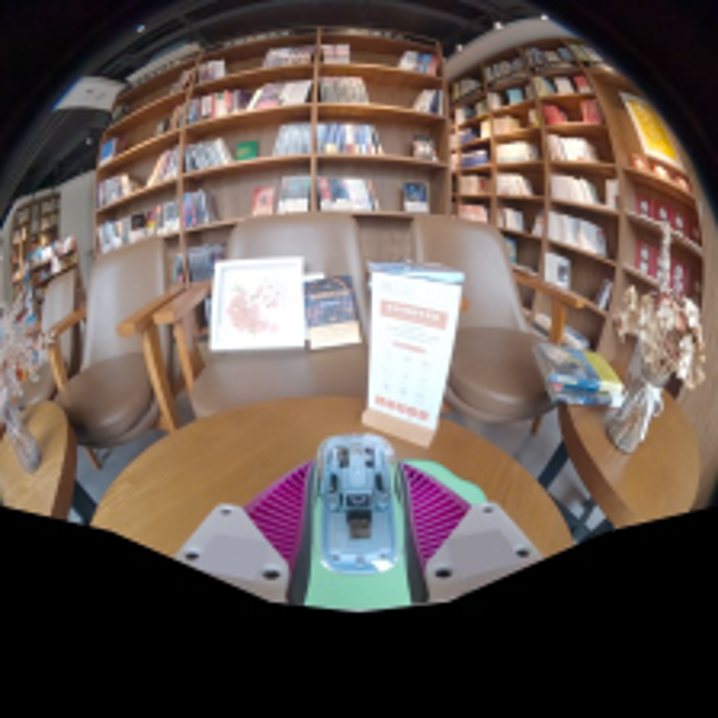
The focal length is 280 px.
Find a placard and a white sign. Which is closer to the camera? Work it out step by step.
Placard: pixel (411, 318), depth ≈ 31.6 cm
White sign: pixel (254, 302), depth ≈ 81.5 cm
Compare the depths: 31.6 < 81.5
Answer: placard
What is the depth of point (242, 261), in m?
0.790
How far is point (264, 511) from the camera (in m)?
0.098
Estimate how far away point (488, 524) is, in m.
0.081
